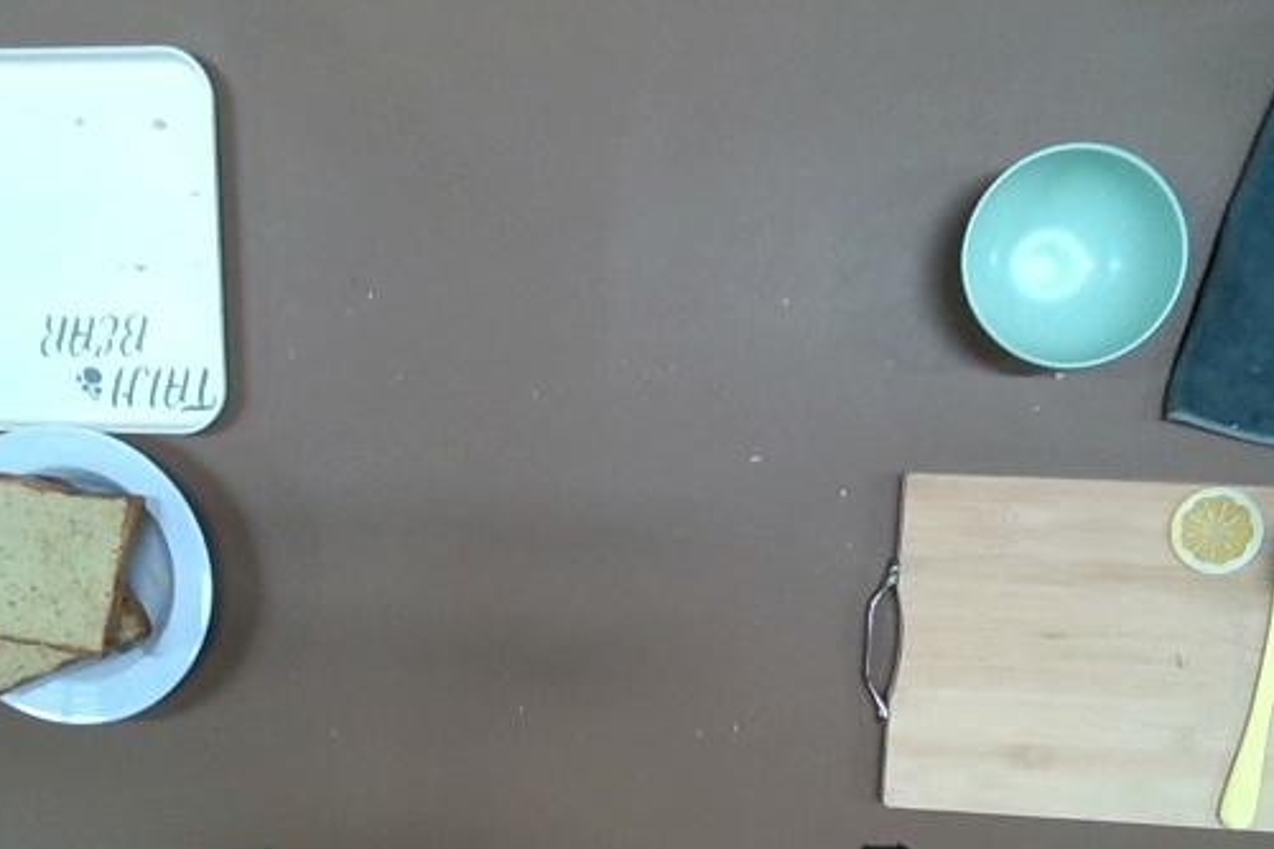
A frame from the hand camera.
I'd like to know the width of the green bowl.
13.1 centimeters
Let me check the distance from the plate at (169, 567) to the bread at (16, 559).
9.5 centimeters
